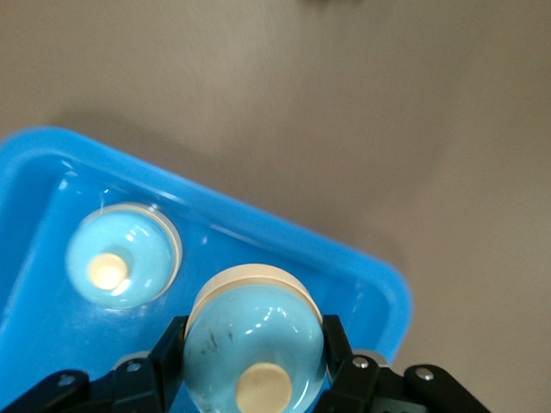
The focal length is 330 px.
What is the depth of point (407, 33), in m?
0.221
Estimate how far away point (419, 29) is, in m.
0.222
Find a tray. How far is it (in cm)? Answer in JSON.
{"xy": [35, 198], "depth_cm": 19.3}
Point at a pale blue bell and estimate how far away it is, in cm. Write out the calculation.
Position in the image: (249, 331)
Edges: (184, 338), (323, 338)
Size in pixels = 323 - 184 = 139 px
Physical size: about 5.5 cm
Depth = focal length * physical size / size in pixels = 330 * 5.5 / 139 = 13.1 cm
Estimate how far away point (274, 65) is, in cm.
21.3
